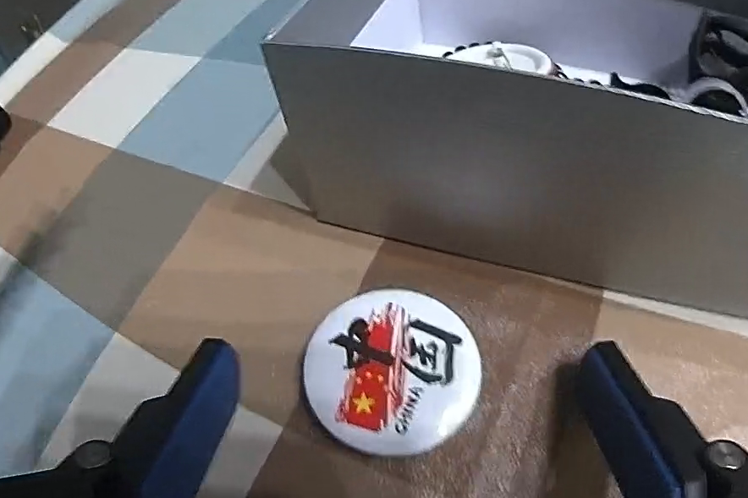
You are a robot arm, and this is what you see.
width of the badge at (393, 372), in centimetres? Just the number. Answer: 4
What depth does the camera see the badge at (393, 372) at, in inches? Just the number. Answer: 5
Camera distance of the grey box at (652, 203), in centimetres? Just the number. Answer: 10
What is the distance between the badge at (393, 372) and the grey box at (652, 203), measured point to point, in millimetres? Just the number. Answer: 70
